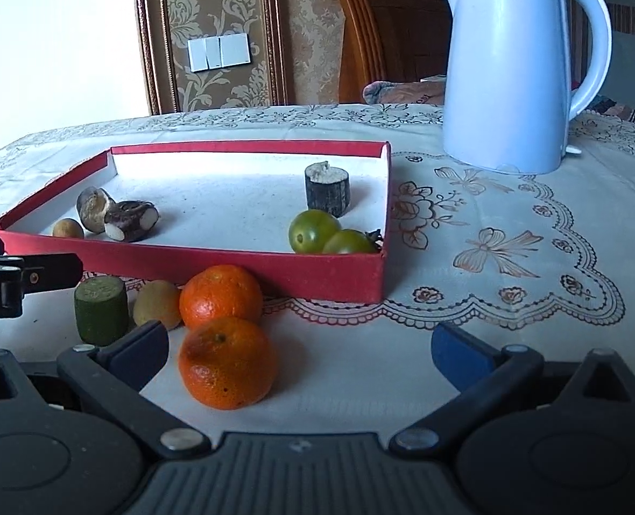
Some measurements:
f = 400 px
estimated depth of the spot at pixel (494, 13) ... 32.1 centimetres
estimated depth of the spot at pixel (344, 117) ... 58.2 centimetres
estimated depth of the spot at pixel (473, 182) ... 35.8 centimetres
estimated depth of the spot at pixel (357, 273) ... 21.4 centimetres
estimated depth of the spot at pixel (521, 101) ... 35.1 centimetres
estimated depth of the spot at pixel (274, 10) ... 99.3 centimetres
